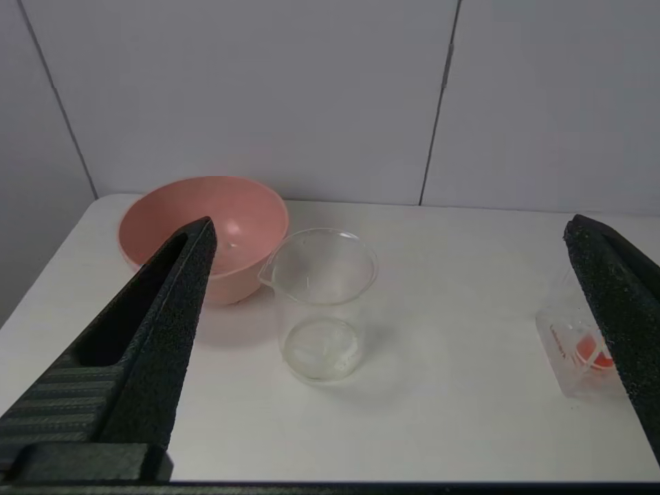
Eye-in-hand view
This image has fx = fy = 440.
The photo places the spot at (614, 53) at a depth of 424 millimetres.
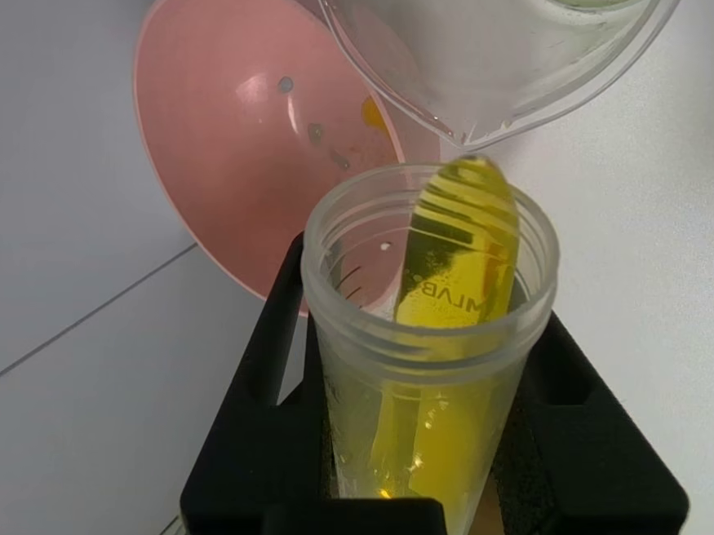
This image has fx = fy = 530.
The photo places the pink bowl at (245, 152) at a depth of 282 millimetres.
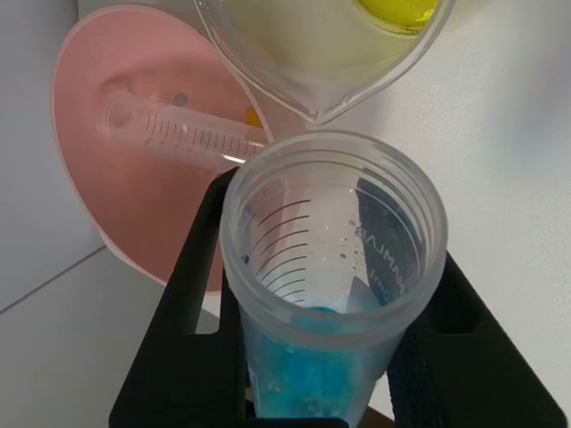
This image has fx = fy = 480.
The photo places the spot at (440, 35) at a depth of 223 millimetres.
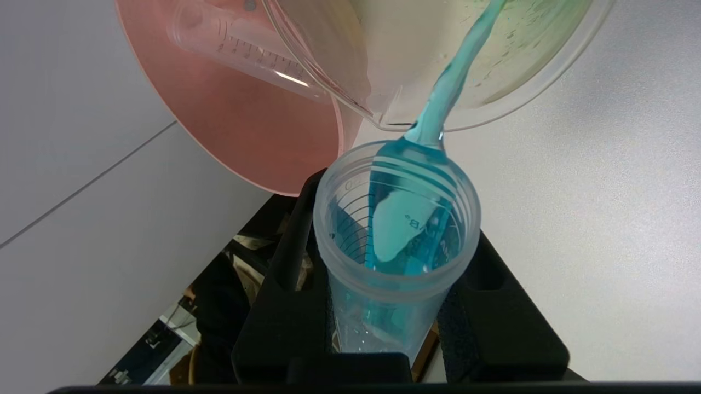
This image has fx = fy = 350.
The photo places the spot at (117, 237) at a depth of 402 millimetres.
